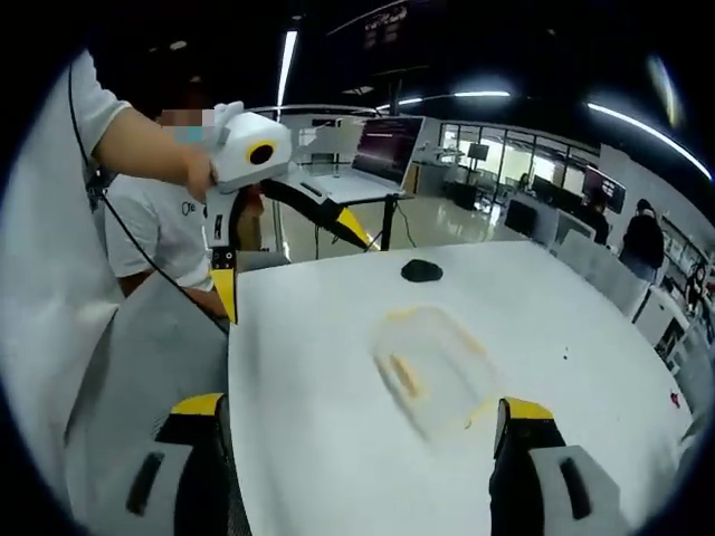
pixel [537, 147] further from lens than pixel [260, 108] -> no
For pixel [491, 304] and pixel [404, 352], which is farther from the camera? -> pixel [491, 304]
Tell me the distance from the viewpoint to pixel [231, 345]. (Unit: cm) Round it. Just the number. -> 34
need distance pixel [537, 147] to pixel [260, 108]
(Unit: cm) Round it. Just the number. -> 595
